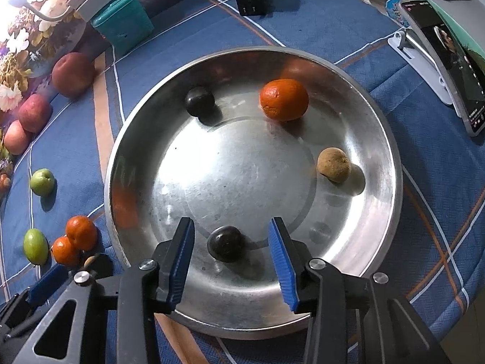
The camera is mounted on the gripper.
Starting from the middle of the photo, should the arm slide left or right to avoid the brown fruit at (333, 164)?
left

Turning the photo upside down by flipping it top to bottom, on which side would the brown fruit at (333, 164) appear, left or right?
right

